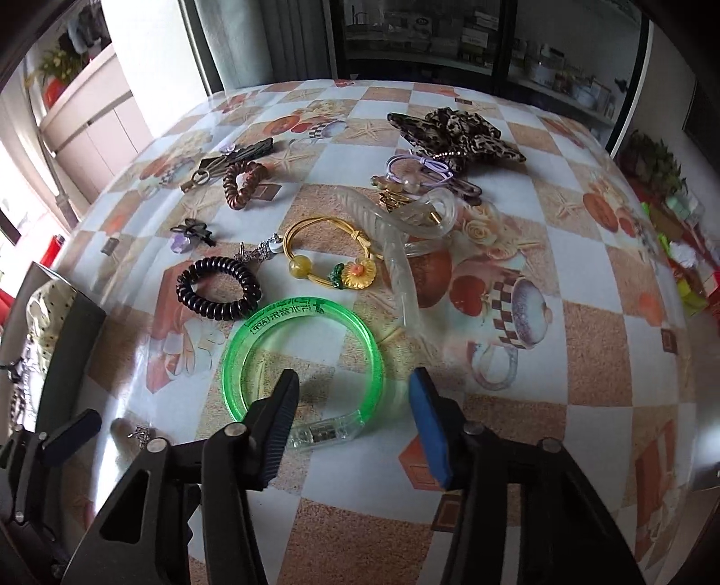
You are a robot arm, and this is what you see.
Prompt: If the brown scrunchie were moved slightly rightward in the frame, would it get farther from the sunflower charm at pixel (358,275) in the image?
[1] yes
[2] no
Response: 2

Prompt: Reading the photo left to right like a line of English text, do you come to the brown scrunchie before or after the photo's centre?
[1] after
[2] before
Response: 2

